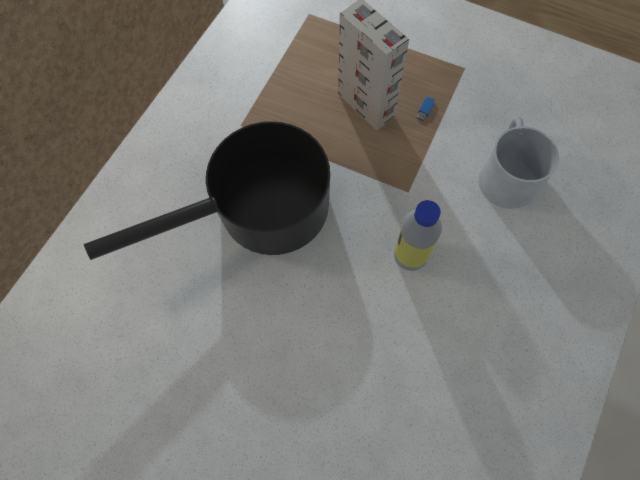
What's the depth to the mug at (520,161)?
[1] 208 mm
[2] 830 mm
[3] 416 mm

[2]

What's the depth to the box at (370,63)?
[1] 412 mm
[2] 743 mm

[2]

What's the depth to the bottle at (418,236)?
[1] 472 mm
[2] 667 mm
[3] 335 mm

[2]

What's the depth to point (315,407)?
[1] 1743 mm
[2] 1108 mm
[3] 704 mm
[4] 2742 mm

[3]

